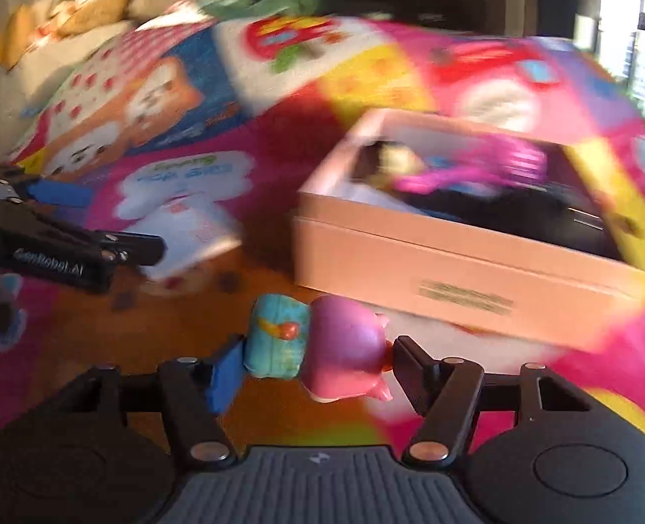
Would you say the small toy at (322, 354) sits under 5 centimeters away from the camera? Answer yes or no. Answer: No.
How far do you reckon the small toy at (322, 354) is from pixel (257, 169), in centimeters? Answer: I get 29.7 centimeters.
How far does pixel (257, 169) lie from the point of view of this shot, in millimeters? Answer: Close to 379 millimeters.
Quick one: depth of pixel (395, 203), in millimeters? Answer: The camera is 229 millimeters from pixel (395, 203).
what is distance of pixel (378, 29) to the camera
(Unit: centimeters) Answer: 39.3 centimeters.
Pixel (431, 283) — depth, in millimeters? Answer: Estimated at 199 millimeters.
